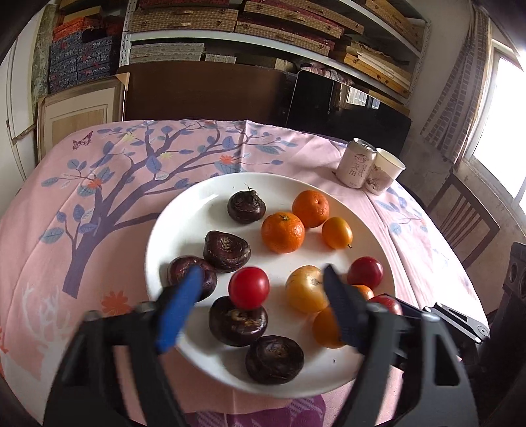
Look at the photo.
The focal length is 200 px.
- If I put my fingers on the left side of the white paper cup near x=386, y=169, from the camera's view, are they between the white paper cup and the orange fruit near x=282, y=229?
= yes
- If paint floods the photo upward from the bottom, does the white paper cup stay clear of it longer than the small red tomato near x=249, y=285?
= yes
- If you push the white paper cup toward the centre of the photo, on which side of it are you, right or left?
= right
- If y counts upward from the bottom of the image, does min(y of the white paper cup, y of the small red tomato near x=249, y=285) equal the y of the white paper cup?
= no
